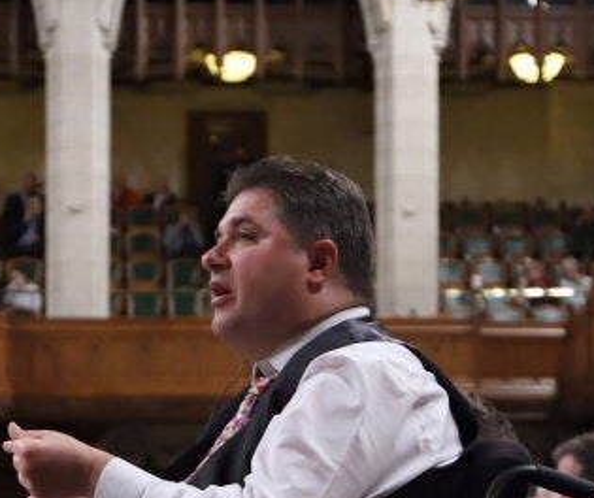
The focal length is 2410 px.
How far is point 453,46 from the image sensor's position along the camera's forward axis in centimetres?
2324

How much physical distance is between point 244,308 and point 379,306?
18.3 meters

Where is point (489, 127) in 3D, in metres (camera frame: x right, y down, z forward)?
(2.13, -1.34, 26.76)

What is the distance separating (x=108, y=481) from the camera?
3.52 m

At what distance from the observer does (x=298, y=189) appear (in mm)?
3808

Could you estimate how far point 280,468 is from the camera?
3426 millimetres

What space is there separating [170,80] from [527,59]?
481 centimetres

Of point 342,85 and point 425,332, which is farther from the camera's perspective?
point 342,85

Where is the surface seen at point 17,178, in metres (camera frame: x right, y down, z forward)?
(-3.09, -0.78, 26.64)

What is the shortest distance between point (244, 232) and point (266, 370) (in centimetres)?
22

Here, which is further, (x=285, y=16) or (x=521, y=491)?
(x=285, y=16)

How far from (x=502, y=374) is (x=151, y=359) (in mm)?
2979

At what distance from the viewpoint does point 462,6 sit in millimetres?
23246

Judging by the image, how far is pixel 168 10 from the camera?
915 inches

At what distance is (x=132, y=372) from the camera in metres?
20.4

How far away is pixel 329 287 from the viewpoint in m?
3.81

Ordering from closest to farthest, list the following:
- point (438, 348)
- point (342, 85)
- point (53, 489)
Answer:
1. point (53, 489)
2. point (438, 348)
3. point (342, 85)

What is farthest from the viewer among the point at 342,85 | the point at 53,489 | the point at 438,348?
the point at 342,85

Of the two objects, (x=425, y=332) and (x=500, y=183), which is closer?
(x=425, y=332)

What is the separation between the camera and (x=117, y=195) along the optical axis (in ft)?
78.6

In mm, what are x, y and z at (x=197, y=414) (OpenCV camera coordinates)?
(-851, 1406, 20512)

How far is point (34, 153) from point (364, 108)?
3.70 m

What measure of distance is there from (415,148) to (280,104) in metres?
5.06
